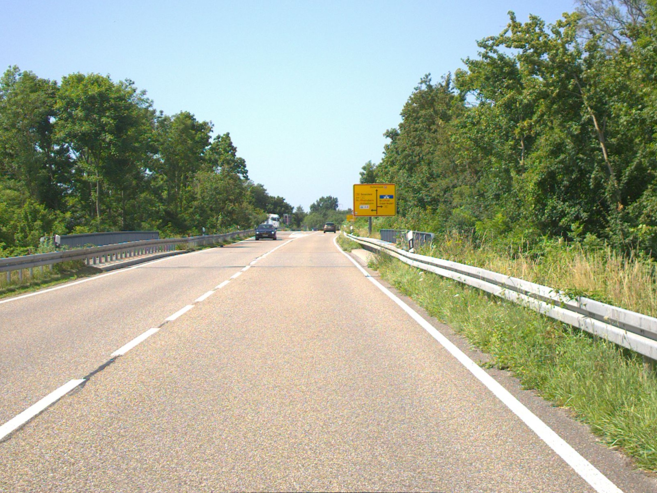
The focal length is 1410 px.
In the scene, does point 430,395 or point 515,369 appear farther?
point 515,369

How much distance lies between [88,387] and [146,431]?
268 cm

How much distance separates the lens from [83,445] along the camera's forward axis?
9.44 meters

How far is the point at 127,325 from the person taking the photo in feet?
66.7

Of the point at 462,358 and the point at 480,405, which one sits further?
the point at 462,358

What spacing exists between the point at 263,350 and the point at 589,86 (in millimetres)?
21378

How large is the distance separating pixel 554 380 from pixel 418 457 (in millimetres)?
3498

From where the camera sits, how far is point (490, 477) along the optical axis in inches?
326

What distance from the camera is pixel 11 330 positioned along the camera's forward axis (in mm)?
19197

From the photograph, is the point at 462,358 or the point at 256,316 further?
the point at 256,316

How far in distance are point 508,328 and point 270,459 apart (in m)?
6.31

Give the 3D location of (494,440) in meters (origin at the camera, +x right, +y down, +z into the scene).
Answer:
(1.15, 1.33, 9.72)

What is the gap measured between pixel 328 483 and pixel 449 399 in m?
4.01

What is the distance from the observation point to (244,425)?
34.2ft

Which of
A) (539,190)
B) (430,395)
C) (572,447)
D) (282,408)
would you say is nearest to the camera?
(572,447)

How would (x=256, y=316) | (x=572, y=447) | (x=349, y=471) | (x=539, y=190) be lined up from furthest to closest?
(x=539, y=190), (x=256, y=316), (x=572, y=447), (x=349, y=471)

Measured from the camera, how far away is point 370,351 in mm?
16093

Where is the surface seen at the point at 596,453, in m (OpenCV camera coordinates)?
(1.73, 1.33, 9.09)

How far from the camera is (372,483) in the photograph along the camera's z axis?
8.09m

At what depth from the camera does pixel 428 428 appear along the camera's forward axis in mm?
10232

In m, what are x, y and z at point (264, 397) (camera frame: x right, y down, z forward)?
(-0.55, 1.28, 12.02)

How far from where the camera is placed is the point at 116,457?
8973 mm

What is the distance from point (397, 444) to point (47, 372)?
18.2 ft
